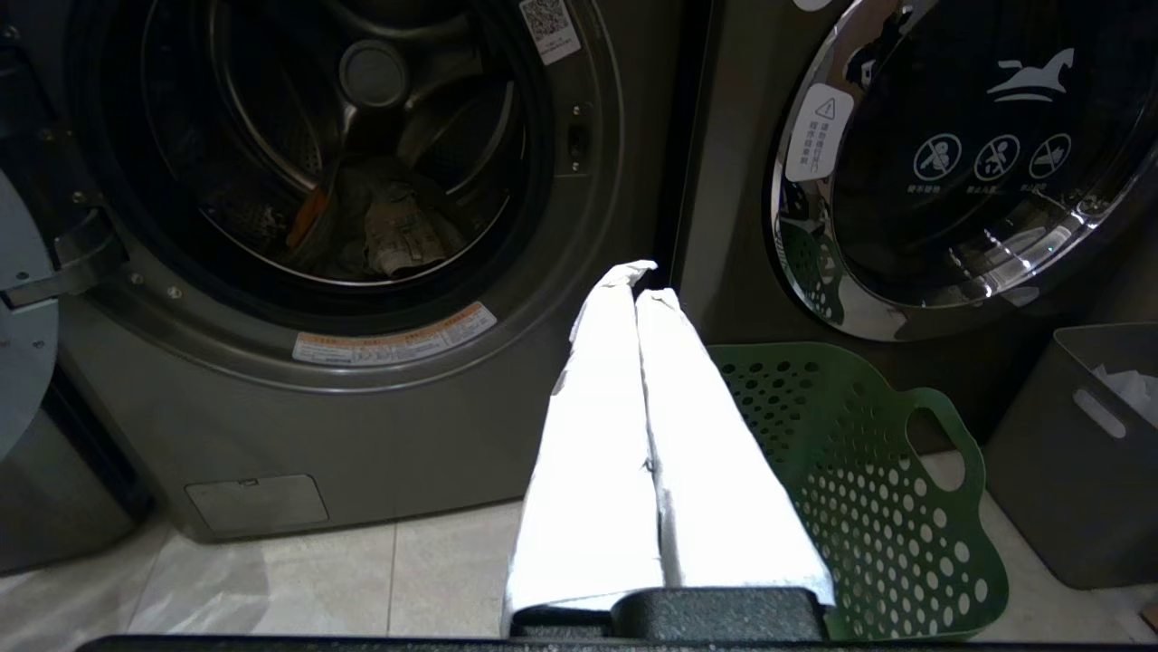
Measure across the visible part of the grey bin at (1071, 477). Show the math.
Physical size: about 37.1 cm
Endpoints: (1071, 328), (1071, 586)
Apparent size = 586 - 328 = 258 px
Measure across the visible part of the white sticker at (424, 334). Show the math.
Physical size: about 24.4 cm
Endpoints: (294, 358), (496, 322)
Apparent size = sqrt((496 - 294)^2 + (358 - 322)^2) = 205 px
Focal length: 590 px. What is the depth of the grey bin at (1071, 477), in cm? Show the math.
Distance from the camera = focal length * physical size / apparent size = 590 * 37.1 / 258 = 84.8 cm
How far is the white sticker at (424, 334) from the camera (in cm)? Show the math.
Distance from the camera = focal length * physical size / apparent size = 590 * 24.4 / 205 = 70.2 cm
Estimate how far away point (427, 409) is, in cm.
76.1
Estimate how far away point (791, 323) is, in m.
0.769
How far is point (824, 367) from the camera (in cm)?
79.7
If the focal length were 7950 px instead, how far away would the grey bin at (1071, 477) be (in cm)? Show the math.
Distance from the camera = focal length * physical size / apparent size = 7950 * 37.1 / 258 = 1143.2 cm
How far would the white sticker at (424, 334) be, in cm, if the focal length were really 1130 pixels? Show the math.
Distance from the camera = focal length * physical size / apparent size = 1130 * 24.4 / 205 = 134.5 cm
